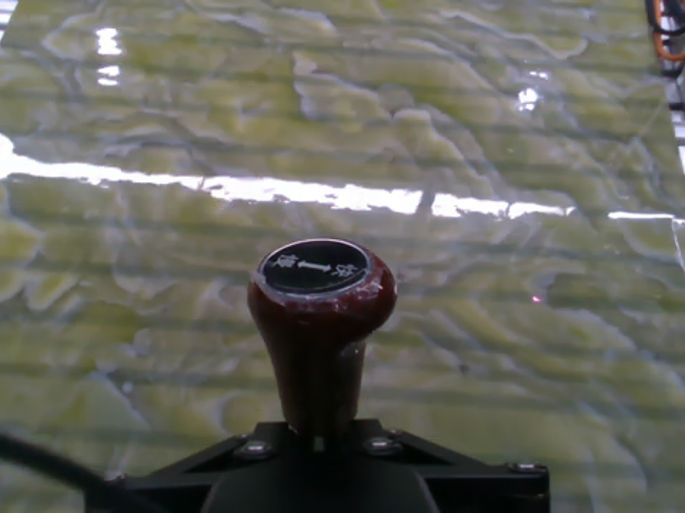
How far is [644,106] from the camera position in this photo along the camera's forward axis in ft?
1.892

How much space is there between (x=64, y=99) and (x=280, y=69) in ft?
0.614

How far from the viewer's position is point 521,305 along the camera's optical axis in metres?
0.477

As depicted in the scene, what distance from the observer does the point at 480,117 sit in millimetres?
562

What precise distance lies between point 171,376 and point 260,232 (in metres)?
0.127

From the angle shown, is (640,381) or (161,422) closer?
(161,422)

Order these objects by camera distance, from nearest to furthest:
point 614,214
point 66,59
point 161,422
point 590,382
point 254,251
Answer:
point 161,422, point 590,382, point 254,251, point 614,214, point 66,59

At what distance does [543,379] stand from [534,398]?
0.050 ft

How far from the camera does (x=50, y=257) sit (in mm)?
477

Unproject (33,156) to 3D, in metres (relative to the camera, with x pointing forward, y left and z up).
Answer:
(0.519, 0.250, 0.081)

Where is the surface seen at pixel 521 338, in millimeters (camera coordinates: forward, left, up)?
(464, -128, -59)

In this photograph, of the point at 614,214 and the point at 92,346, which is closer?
the point at 92,346

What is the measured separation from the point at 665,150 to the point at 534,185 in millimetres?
124

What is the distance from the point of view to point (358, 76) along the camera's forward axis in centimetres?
57.9

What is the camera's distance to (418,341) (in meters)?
0.459

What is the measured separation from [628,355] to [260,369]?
26.0 centimetres

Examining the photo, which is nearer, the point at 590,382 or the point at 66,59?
the point at 590,382

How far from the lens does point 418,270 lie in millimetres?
487

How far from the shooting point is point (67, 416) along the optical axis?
1.384 feet

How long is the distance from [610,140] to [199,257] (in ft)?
1.177

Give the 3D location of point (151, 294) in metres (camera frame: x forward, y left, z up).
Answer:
(0.466, 0.138, -0.027)

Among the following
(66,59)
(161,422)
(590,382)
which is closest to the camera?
(161,422)

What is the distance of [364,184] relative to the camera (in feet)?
1.713
